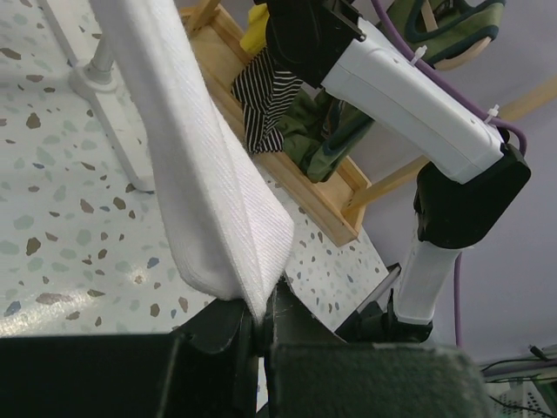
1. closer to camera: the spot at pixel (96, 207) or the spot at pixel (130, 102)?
The spot at pixel (96, 207)
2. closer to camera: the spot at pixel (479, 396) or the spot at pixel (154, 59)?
The spot at pixel (479, 396)
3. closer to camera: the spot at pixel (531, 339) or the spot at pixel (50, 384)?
The spot at pixel (50, 384)
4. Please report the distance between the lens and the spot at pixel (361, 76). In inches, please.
About 11.4 inches
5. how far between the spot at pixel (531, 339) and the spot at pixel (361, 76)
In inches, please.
About 30.2 inches
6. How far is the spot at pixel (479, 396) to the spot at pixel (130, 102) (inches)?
About 23.2 inches
